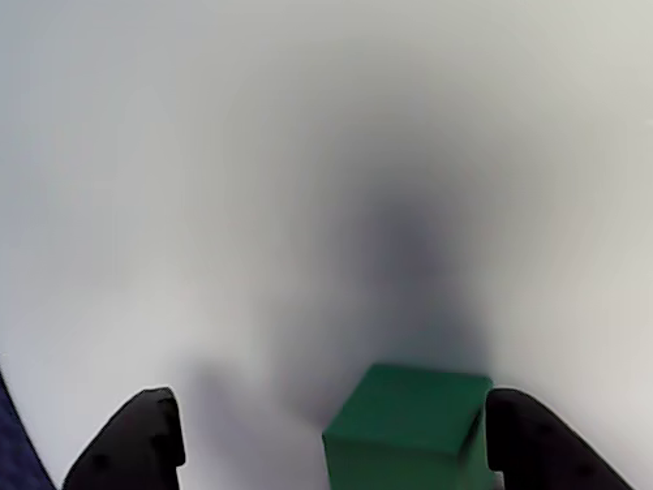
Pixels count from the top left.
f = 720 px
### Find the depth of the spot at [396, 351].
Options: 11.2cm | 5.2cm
11.2cm

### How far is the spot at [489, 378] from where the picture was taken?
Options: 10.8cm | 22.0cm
10.8cm

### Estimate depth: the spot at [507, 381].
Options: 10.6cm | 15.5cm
10.6cm

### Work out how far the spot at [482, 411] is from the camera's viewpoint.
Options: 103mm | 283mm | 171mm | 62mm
103mm

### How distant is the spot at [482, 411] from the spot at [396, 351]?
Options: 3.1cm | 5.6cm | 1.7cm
1.7cm

